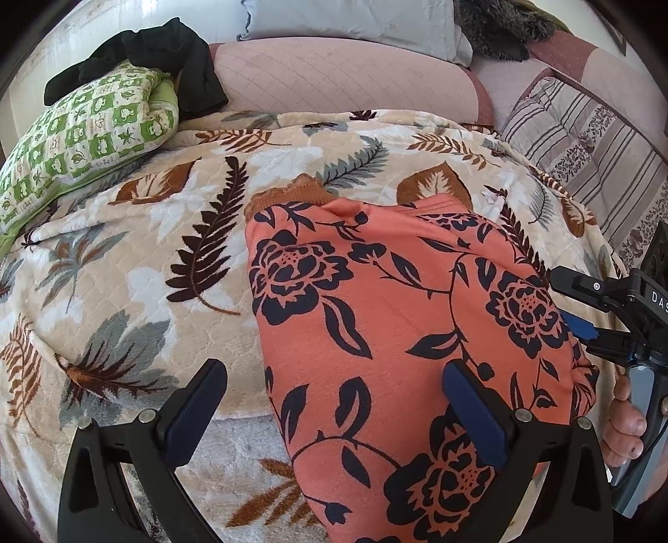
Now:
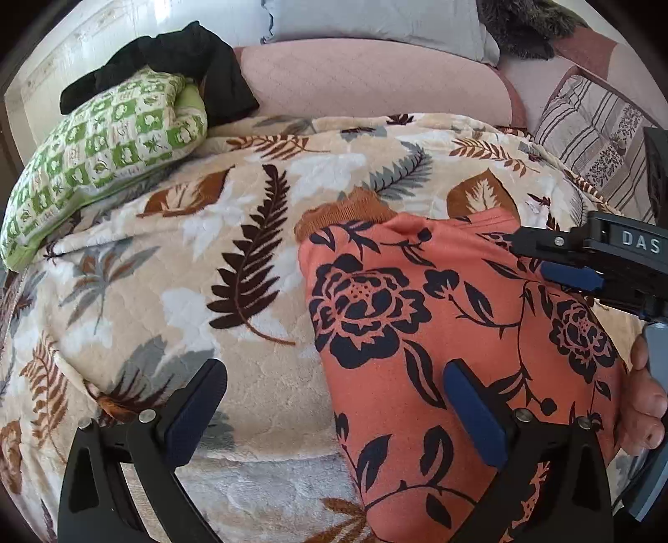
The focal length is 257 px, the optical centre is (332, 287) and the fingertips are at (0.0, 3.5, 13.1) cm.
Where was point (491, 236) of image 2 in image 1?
[431, 215]
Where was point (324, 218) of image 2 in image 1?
[269, 200]
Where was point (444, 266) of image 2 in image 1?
[374, 241]
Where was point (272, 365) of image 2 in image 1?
[219, 333]
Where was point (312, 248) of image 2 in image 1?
[255, 226]
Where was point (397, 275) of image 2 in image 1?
[325, 245]
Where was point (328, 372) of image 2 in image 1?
[260, 332]
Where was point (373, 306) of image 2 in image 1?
[299, 269]
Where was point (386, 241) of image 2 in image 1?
[323, 221]
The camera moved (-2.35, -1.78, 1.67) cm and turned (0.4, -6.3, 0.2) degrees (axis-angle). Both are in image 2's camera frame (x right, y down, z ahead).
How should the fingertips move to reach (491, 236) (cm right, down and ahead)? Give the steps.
Match in image 1: (431, 215)
Lens distortion: too large to triangulate
Estimated depth: about 18.3 cm
Right of the camera: about 13.3 cm
Down from the camera: about -4.3 cm
From the fingertips = (right, down, depth) - fingertips = (13.3, -4.3, 18.3) - (0.0, 3.5, 13.1) = (13.3, -7.8, 5.2) cm
Is that point where the fingertips would close? no
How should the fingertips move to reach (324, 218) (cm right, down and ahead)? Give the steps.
Match in image 1: (269, 200)
Lens distortion: too large to triangulate
Estimated depth: about 17.7 cm
Right of the camera = (x - centre x) * depth / focal length = (324 - 332) * 17.7 / 257 = -0.6 cm
Down from the camera = (y - centre y) * depth / focal length = (218 - 287) * 17.7 / 257 = -4.8 cm
From the fingertips = (right, down, depth) - fingertips = (-0.6, -4.8, 17.7) - (0.0, 3.5, 13.1) = (-0.6, -8.3, 4.6) cm
Is that point where the fingertips would close? no
